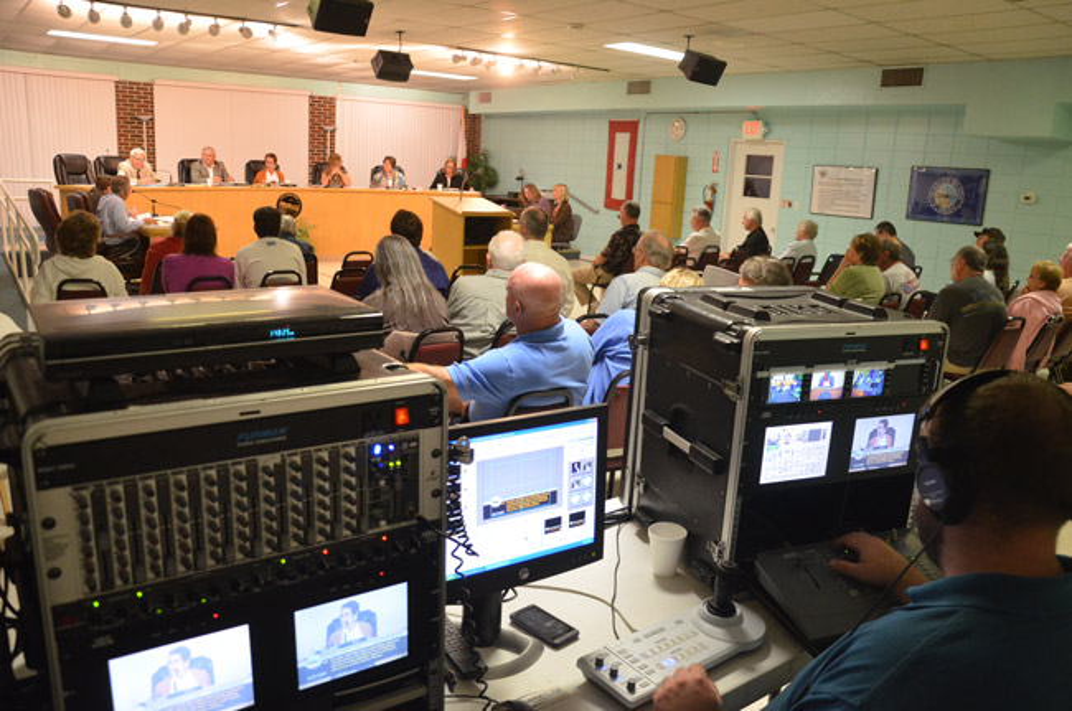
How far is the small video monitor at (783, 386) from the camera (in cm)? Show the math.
Edge pixels: (768, 388), (802, 388)
Real size ≈ 7.8 cm
Size in pixels = 802 - 768 = 34 px
Focal length ≈ 820 px
Depth = focal length · real size / size in pixels = 820 · 7.8 / 34 = 188.1 cm
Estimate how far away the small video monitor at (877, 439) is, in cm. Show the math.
Edge pixels: (851, 445), (911, 445)
Real size ≈ 14.9 cm
Size in pixels = 911 - 851 = 60 px
Depth = focal length · real size / size in pixels = 820 · 14.9 / 60 = 203.6 cm
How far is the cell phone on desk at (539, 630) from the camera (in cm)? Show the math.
Edge pixels: (515, 610), (571, 643)
Real size ≈ 14.0 cm
Size in pixels = √((571 - 515)² + (643 - 610)²) = 65 px
Depth = focal length · real size / size in pixels = 820 · 14.0 / 65 = 176.6 cm
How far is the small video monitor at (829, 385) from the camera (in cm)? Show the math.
Edge pixels: (810, 384), (844, 384)
Real size ≈ 8.0 cm
Size in pixels = 844 - 810 = 34 px
Depth = focal length · real size / size in pixels = 820 · 8.0 / 34 = 192.9 cm
